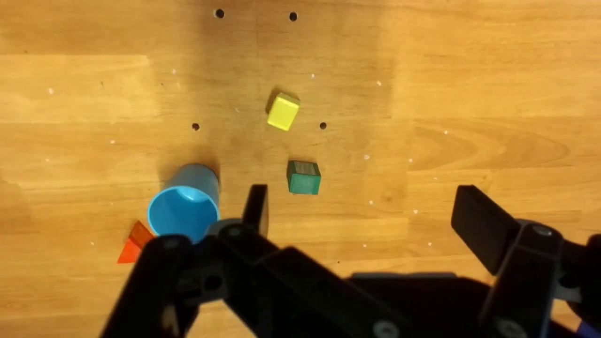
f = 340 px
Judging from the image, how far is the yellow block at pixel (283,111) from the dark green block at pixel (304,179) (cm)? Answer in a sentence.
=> The estimated distance from the dark green block at pixel (304,179) to the yellow block at pixel (283,111) is 8.6 cm.
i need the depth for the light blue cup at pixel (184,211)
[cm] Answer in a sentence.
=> The estimated depth of the light blue cup at pixel (184,211) from the camera is 42.1 cm.
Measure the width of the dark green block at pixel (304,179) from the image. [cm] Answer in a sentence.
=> The estimated width of the dark green block at pixel (304,179) is 4.0 cm.
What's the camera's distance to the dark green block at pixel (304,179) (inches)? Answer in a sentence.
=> The camera sees the dark green block at pixel (304,179) at a depth of 16.1 in.
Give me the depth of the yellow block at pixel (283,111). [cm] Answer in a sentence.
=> The yellow block at pixel (283,111) sits 37.1 cm from the camera.
